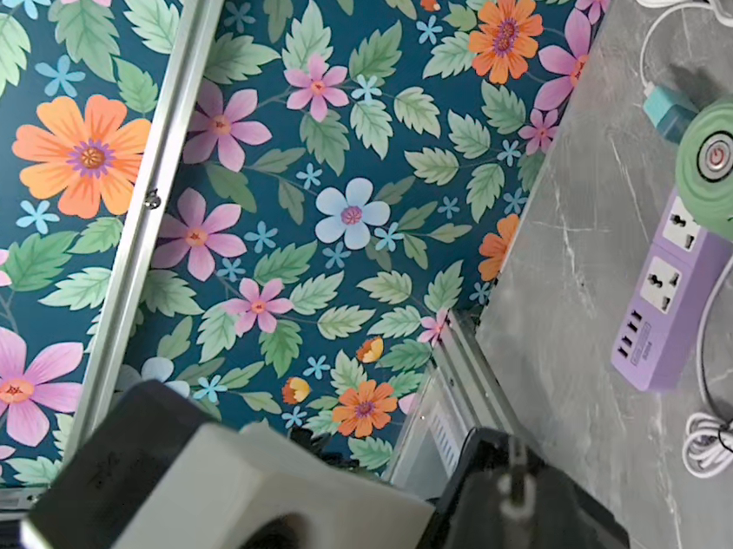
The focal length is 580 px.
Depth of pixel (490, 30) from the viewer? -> I'd estimate 63.8 cm.
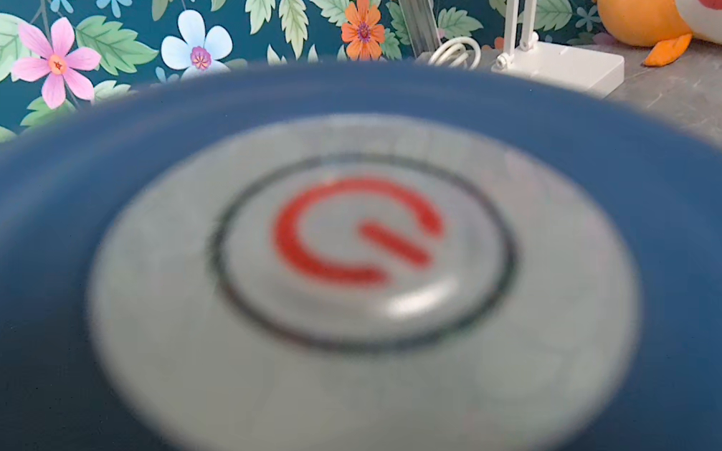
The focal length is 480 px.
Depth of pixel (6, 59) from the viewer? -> I'd estimate 43.7 cm.
